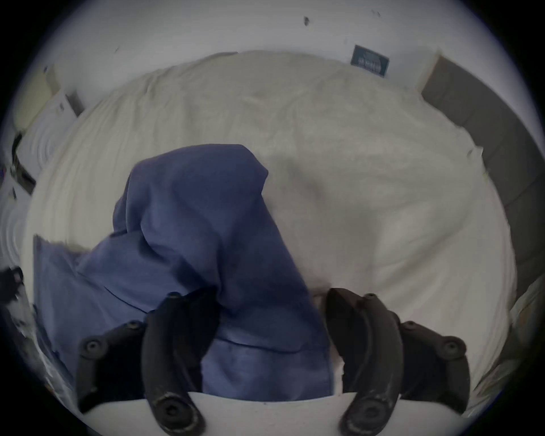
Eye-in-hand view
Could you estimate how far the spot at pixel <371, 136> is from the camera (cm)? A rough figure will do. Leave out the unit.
15

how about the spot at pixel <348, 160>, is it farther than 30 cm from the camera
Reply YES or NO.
NO.

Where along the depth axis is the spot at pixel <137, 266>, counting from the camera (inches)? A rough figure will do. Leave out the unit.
4

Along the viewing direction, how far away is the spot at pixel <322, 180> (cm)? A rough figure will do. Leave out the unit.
12

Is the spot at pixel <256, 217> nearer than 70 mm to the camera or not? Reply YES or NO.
NO.

